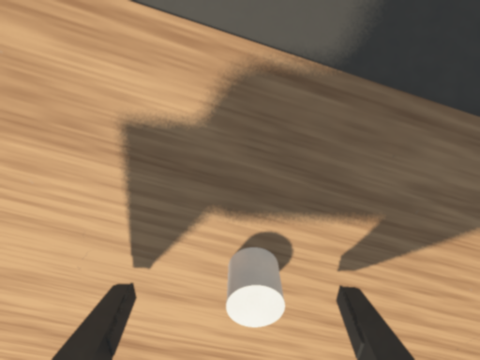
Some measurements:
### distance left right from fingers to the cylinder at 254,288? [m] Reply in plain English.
It comes to 0.007 meters to the right.

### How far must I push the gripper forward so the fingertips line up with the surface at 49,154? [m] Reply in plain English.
0.015 meters or so.

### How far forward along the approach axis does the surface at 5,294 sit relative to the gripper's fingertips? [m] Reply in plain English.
That'd be 0.012 meters.

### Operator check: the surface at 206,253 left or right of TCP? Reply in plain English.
Left, I think.

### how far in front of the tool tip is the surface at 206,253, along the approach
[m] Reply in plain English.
Approx. 0.013 meters.

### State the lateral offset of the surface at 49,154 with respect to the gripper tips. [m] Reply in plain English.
Best guess: 0.072 meters to the left.

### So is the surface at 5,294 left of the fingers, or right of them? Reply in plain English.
Going by the photo, left.

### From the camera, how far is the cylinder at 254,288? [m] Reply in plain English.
0.110 meters or so.

